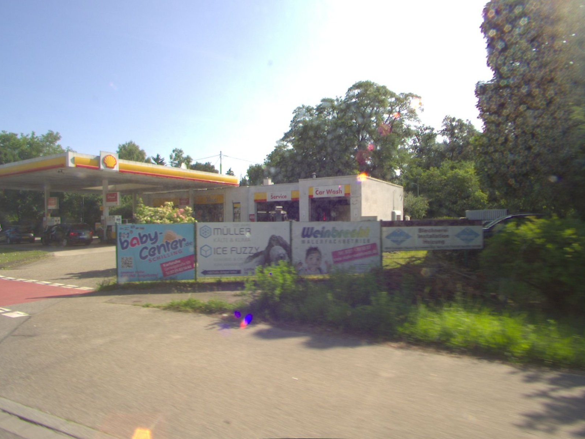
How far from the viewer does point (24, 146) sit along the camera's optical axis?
162 ft

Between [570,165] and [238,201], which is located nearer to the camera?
[570,165]

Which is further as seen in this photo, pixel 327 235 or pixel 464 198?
pixel 464 198

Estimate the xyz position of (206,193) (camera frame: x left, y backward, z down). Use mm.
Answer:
(8649, -36555, -2479)

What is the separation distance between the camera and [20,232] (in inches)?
1188

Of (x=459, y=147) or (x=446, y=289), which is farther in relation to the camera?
(x=459, y=147)

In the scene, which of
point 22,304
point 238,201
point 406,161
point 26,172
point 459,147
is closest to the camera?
point 22,304

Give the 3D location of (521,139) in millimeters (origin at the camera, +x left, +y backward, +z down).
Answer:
(-7262, -11207, -2431)

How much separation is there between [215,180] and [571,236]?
28857 millimetres

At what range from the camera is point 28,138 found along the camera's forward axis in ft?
175

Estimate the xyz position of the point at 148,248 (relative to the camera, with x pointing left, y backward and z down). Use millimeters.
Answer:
(3648, -9240, 725)

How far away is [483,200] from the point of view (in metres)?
59.1

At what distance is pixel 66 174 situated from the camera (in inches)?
1006

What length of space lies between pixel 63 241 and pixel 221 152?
25861 mm

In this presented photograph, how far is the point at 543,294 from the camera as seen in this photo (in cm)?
630

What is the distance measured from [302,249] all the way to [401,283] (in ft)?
12.7

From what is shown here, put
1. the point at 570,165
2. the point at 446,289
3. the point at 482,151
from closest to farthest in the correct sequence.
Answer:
the point at 446,289 < the point at 570,165 < the point at 482,151

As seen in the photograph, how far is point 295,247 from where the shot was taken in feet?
31.4

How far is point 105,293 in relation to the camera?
27.1 ft

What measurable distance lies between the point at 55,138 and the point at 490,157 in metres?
56.9

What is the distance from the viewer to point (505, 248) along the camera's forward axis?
6.08 meters

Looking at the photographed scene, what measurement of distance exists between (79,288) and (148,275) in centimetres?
184

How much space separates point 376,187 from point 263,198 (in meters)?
10.3
